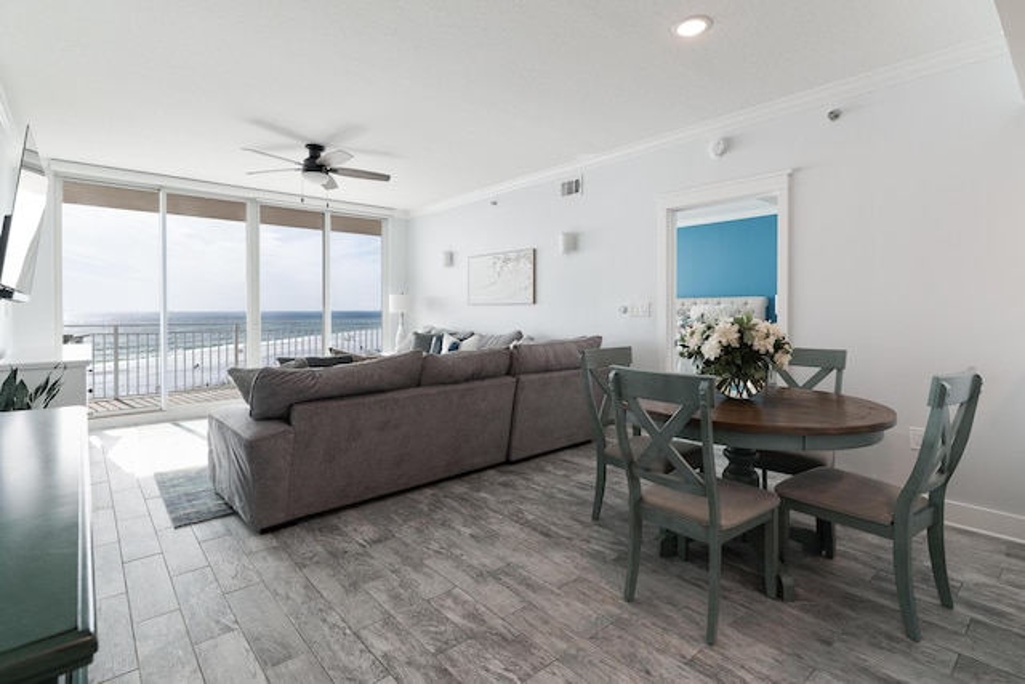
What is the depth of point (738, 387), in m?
2.469
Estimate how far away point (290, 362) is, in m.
3.484
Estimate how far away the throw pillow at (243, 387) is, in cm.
287.5
